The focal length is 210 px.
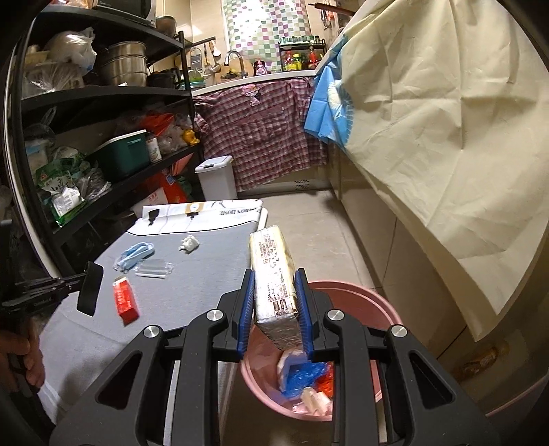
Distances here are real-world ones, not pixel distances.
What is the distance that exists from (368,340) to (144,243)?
1.708ft

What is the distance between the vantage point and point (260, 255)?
0.131 metres

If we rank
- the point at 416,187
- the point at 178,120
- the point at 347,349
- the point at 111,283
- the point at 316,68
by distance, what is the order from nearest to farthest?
the point at 347,349
the point at 416,187
the point at 111,283
the point at 316,68
the point at 178,120

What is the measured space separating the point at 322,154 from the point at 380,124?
927 mm

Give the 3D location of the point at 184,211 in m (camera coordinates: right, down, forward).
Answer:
(-0.277, -0.042, 0.609)

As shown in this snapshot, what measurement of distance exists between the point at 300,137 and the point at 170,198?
83.9 centimetres

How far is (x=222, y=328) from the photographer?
7.4cm

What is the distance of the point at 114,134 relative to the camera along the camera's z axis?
0.774 meters

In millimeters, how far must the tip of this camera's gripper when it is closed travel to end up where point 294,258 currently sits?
767

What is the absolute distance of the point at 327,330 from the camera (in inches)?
2.79

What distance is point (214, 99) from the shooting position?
3.689 feet

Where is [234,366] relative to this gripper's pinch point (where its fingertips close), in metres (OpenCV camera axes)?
(-0.051, 0.141, 0.088)

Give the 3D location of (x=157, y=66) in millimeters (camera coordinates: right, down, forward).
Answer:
(-986, -1342, 1185)

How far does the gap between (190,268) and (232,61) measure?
5.504 ft

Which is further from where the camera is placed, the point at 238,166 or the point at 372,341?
the point at 238,166

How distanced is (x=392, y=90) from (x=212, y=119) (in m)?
1.189

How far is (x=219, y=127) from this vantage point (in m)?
1.229

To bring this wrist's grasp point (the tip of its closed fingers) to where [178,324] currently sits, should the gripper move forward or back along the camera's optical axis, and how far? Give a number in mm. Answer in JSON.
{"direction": "forward", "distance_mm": 145}

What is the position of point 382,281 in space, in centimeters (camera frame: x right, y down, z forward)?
(31.3, 16.2, 53.9)

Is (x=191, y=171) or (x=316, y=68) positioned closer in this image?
(x=316, y=68)

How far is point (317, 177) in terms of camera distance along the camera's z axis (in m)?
1.422

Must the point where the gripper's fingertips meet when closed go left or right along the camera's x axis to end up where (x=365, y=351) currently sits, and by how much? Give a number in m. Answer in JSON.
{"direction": "right", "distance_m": 0.029}

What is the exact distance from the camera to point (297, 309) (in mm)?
94

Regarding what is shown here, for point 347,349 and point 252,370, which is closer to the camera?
point 347,349

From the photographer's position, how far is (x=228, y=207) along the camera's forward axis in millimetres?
597

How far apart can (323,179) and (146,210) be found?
1142mm

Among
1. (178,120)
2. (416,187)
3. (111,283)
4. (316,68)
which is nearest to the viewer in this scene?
(416,187)
